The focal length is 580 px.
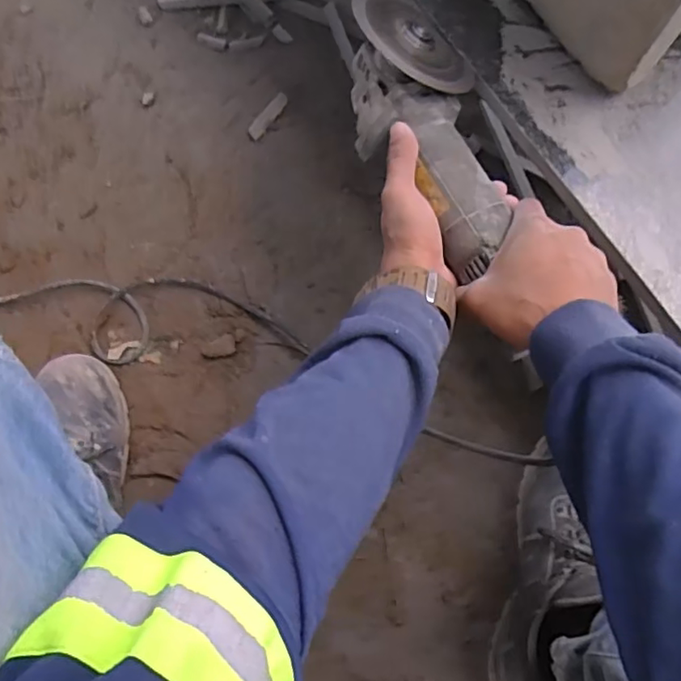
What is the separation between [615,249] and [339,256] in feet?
1.091

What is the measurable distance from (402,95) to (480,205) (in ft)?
0.316

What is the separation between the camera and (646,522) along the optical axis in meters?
0.257

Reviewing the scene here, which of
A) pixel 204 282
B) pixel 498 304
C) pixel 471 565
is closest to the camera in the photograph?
pixel 498 304

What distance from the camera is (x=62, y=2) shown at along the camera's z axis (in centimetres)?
75.3

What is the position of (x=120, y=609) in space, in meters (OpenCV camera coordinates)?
(-0.082, 0.100, 0.215)

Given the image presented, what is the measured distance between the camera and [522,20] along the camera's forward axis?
45.2 centimetres

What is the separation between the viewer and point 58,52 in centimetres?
73.6

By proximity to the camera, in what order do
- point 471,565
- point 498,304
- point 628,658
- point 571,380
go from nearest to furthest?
point 628,658
point 571,380
point 498,304
point 471,565

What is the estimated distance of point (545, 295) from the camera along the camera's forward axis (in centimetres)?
33.9

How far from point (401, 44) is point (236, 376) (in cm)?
39.2

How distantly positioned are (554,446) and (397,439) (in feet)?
0.285

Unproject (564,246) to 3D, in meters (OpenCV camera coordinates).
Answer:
(0.139, -0.059, 0.359)

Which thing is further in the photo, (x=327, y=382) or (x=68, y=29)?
(x=68, y=29)

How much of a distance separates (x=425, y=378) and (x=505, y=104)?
234 mm

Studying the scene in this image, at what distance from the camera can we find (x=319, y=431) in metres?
0.297

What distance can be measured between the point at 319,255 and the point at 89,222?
280 mm

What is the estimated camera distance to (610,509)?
274 mm

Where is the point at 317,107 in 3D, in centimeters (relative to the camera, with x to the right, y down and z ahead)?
(-2.8, -28.7, 71.4)

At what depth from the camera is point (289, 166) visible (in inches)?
27.63

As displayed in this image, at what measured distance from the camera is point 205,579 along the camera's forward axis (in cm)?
22.6

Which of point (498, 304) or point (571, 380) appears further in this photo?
point (498, 304)

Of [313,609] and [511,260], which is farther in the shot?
[511,260]
